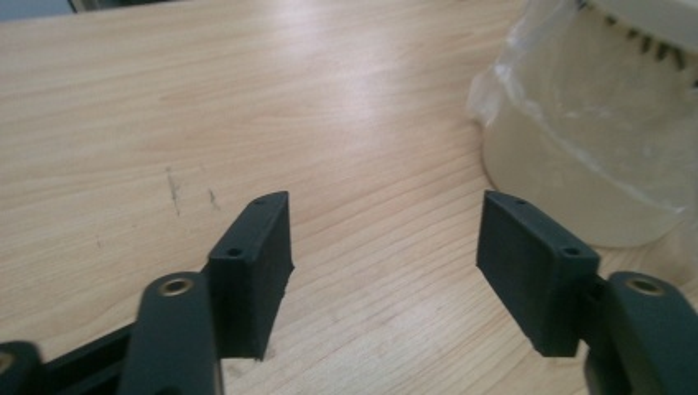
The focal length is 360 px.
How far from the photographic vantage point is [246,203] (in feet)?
0.723

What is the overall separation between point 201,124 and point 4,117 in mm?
138

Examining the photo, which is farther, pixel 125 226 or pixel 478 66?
pixel 478 66

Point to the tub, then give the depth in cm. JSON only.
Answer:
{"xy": [577, 157], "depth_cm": 17.0}

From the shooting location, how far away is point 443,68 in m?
0.343

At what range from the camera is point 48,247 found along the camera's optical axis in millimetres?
192

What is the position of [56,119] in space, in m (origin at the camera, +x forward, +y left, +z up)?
(0.258, 0.213, 0.057)

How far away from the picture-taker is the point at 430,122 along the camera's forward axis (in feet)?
0.941

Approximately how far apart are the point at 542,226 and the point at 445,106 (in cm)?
24.1

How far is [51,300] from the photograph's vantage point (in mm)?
174

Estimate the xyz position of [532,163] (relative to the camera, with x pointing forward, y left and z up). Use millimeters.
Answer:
(195, -100, 19)

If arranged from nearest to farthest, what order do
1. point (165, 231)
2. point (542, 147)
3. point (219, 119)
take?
point (542, 147) < point (165, 231) < point (219, 119)

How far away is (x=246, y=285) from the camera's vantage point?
7.0 cm

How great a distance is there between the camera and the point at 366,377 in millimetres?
161

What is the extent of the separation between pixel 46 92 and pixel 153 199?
15.4 centimetres

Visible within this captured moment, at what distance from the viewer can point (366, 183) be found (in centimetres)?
23.8

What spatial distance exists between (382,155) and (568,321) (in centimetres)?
19.4

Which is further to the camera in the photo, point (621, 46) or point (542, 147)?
point (542, 147)
